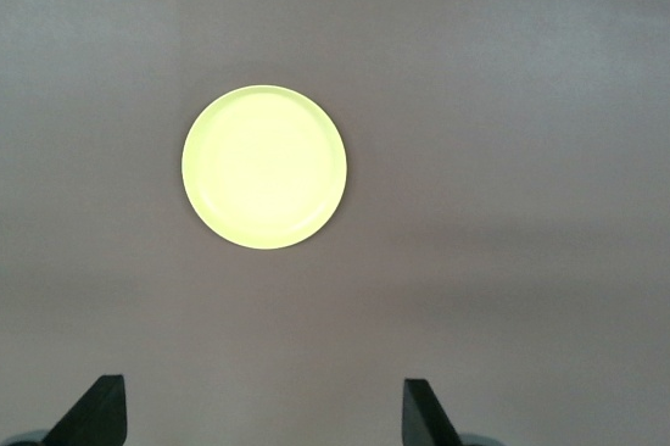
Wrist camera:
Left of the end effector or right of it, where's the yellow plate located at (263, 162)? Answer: Left, that's it.
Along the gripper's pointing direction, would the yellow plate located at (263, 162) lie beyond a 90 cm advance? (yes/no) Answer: no
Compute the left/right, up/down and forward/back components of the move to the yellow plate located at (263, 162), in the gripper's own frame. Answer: It's 2.8 cm to the left, 8.0 cm up and 39.2 cm forward in the gripper's frame.
